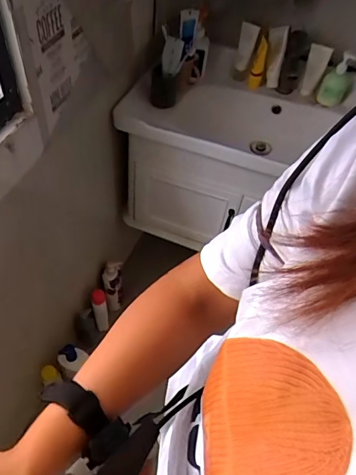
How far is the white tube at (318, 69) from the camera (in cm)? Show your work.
Edge pixels: (321, 44), (308, 96)
Actual size ≈ 15.3 cm
Size in pixels = √((321 − 308)² + (96 − 44)²) = 54 px
Focal length ≈ 400 px
Distance = focal length × actual size / size in pixels = 400 × 15.3 / 54 = 113.3 cm
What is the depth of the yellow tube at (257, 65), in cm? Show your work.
Edge pixels: (266, 38), (251, 90)
Actual size ≈ 16.3 cm
Size in pixels = √((266 − 251)² + (90 − 38)²) = 54 px
Distance = focal length × actual size / size in pixels = 400 × 16.3 / 54 = 120.7 cm
